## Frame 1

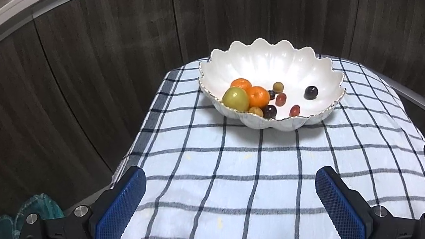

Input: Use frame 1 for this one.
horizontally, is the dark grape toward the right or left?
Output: right
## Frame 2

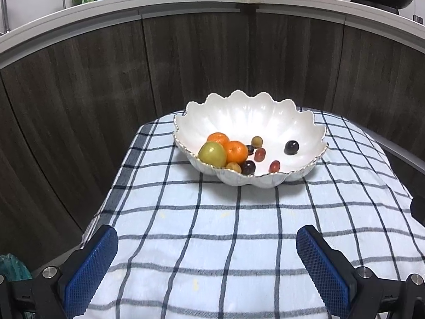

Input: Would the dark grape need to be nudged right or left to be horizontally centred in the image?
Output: left
